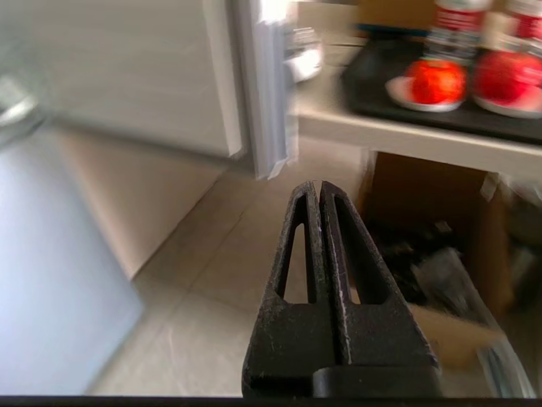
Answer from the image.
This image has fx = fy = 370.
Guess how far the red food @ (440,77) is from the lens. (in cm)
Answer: 51.9 cm.
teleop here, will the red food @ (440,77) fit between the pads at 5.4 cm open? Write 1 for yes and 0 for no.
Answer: 0
